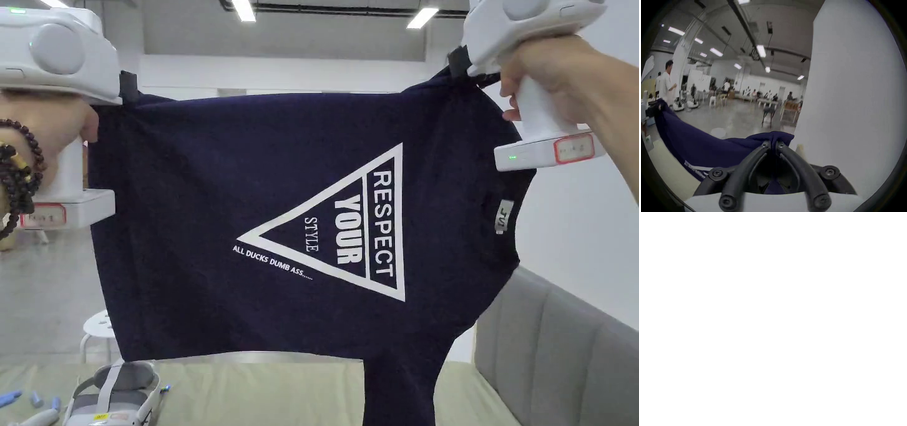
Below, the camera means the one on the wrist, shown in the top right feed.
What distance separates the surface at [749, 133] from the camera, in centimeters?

234.8 centimeters

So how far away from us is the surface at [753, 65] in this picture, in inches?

254.3 inches

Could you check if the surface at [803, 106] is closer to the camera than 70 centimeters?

no

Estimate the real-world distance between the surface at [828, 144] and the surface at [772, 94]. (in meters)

6.350 meters

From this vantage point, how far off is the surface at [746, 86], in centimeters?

656.7 centimeters

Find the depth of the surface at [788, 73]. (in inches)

255.0 inches

